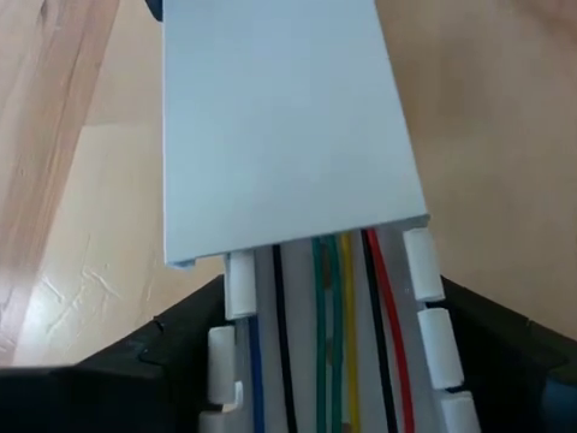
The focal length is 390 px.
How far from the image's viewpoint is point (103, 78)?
17.4 cm

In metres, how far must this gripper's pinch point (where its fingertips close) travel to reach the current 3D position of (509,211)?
0.071

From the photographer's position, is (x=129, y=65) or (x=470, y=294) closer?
(x=470, y=294)

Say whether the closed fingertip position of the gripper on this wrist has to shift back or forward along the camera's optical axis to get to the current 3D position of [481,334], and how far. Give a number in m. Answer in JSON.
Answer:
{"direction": "back", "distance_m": 0.037}

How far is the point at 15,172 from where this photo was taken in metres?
0.166

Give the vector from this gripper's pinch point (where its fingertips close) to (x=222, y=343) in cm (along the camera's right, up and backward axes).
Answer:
(-2.4, -0.4, 3.4)

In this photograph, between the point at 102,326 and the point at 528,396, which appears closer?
the point at 528,396

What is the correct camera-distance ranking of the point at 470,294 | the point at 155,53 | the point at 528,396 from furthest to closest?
the point at 155,53 → the point at 470,294 → the point at 528,396

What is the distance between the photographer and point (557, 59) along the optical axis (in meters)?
0.143

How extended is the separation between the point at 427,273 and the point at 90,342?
0.119 meters

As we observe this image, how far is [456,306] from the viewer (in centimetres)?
8.3

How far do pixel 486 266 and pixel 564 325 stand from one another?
0.028 m

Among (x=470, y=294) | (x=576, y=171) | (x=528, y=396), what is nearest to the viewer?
(x=528, y=396)

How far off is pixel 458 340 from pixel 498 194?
0.073 metres

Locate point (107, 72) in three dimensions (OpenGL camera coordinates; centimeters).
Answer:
(-8.1, 6.4, -17.5)

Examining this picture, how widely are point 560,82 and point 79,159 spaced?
0.622ft

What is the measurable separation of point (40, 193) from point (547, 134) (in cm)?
19.6

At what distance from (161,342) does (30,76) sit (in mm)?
176

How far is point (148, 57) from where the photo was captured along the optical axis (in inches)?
6.84

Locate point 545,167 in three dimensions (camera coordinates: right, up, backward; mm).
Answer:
(89, 17, -133)

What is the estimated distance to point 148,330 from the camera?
0.070 metres

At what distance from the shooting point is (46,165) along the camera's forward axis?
0.539 feet

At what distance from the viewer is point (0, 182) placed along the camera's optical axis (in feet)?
0.544

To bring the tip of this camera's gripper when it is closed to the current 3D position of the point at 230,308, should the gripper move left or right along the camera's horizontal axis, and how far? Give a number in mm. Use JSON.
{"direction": "left", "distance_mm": 24}

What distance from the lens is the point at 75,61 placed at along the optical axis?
18.0 centimetres

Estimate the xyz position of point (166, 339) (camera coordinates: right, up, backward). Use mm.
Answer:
(-21, -21, -66)

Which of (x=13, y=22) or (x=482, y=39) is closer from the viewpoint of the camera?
(x=482, y=39)
